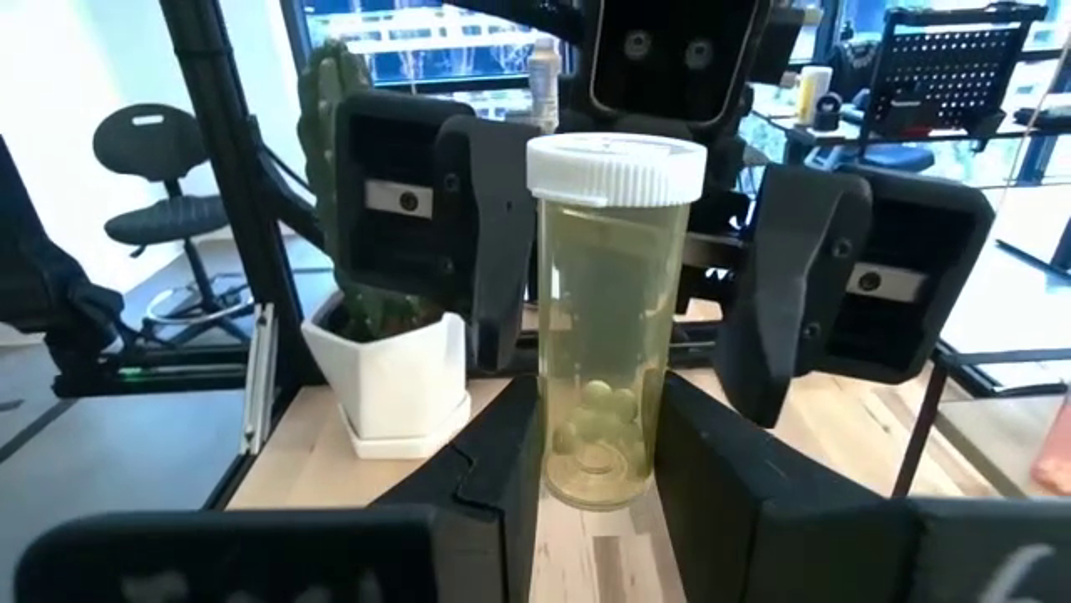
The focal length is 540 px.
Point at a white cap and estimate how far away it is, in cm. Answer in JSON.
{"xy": [593, 168], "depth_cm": 7.9}
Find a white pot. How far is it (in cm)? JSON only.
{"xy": [395, 376], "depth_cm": 46.2}
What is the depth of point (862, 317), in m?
0.166
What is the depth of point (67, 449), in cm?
182.7
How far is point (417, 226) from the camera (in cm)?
16.8
